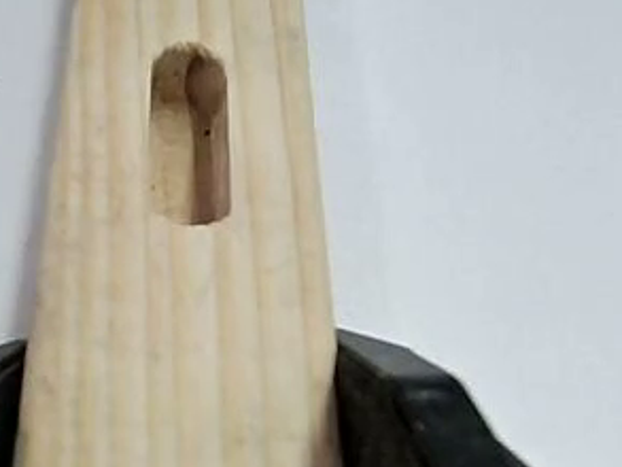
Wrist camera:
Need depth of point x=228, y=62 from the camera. About 4.1 inches.
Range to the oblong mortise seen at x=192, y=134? About 4.2 inches.
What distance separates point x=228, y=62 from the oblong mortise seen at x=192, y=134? About 0.5 inches.
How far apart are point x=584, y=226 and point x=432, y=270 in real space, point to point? About 1.3 inches.
